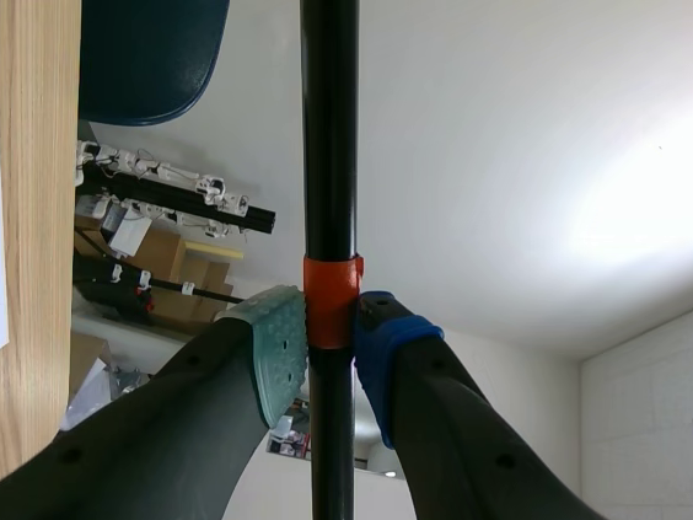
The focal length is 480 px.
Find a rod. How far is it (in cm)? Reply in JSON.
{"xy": [328, 161], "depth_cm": 9.6}
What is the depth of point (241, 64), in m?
1.321
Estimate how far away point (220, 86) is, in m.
1.407
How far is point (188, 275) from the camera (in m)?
2.267
